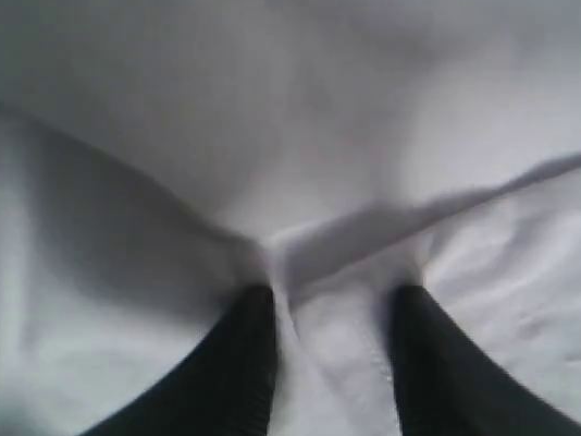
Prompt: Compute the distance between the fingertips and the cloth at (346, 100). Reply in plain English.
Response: Estimated at 4.9 centimetres.

